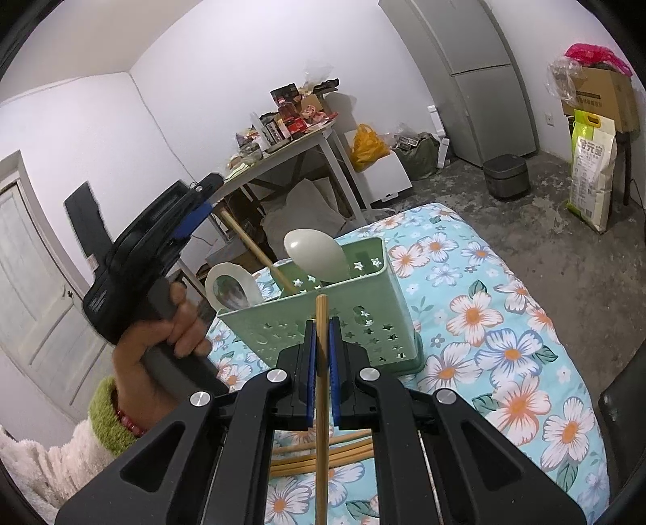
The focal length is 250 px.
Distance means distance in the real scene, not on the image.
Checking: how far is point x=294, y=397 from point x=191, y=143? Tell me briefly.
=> The estimated distance from point x=191, y=143 to point x=294, y=397 is 276.4 centimetres.
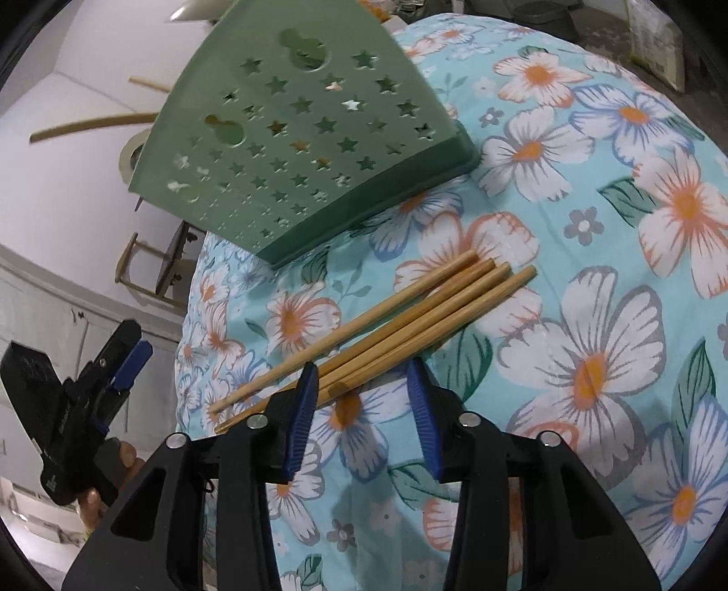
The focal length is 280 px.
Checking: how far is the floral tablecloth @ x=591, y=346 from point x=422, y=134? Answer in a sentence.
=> The estimated distance from point x=422, y=134 to the floral tablecloth @ x=591, y=346 is 12.2 centimetres.
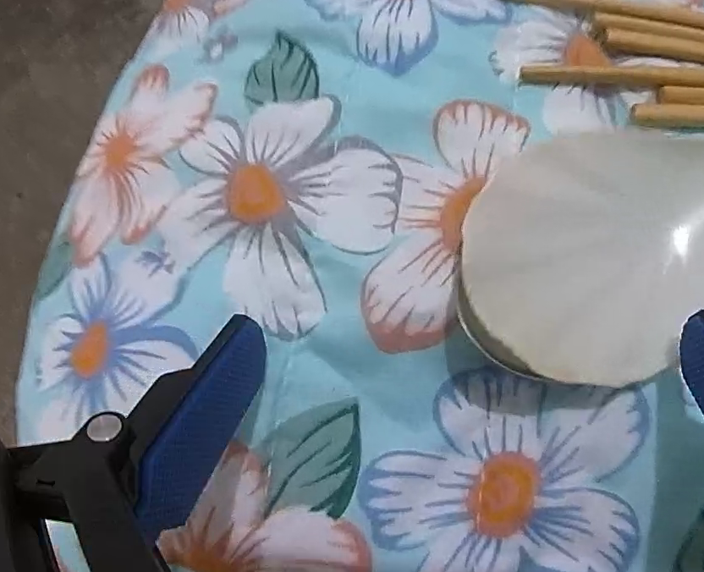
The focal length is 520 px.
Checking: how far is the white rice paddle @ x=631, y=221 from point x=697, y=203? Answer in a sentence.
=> The estimated distance from point x=697, y=203 to the white rice paddle @ x=631, y=221 is 2.0 centimetres.
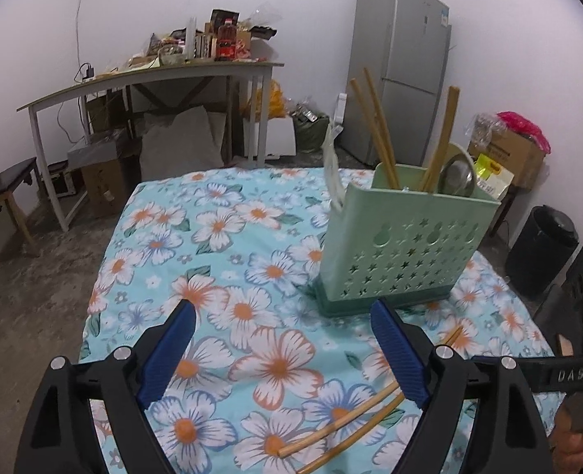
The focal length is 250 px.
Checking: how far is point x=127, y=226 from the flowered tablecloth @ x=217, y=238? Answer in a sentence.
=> The estimated distance from the flowered tablecloth @ x=217, y=238 to point x=127, y=226 is 15.6 centimetres.
